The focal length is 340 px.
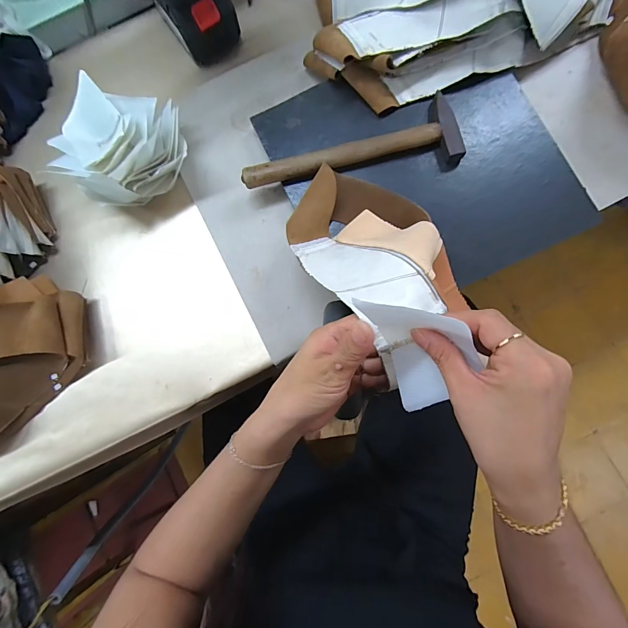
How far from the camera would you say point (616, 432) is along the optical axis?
103.1 centimetres

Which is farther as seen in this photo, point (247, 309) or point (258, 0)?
point (258, 0)

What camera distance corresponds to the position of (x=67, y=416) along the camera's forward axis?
16.18 inches

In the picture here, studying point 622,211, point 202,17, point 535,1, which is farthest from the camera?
point 622,211

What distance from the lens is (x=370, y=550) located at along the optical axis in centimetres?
37.2

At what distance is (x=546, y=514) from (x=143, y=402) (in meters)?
0.402

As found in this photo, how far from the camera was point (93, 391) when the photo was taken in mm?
415

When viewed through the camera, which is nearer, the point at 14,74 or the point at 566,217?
the point at 566,217

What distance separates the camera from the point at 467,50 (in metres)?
0.400

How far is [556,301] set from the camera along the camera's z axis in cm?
109.0

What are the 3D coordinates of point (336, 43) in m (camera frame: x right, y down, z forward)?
(0.026, -0.308, 0.389)

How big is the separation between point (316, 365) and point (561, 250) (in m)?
1.131

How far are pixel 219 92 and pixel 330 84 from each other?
0.501 feet

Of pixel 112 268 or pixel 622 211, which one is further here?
pixel 622 211

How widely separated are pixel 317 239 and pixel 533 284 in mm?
980

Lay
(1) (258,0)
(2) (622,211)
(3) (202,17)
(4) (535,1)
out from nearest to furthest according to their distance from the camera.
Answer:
(4) (535,1) → (3) (202,17) → (1) (258,0) → (2) (622,211)

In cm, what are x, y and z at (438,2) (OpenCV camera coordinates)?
(13.6, -34.0, 37.3)

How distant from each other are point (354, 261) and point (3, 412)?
1.421ft

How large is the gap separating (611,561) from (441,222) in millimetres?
1220

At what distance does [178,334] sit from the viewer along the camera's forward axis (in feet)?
1.377

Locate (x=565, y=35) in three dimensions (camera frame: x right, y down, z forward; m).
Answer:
(0.302, -0.334, 0.409)

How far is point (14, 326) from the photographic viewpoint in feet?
1.302

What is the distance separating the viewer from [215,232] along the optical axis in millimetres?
429
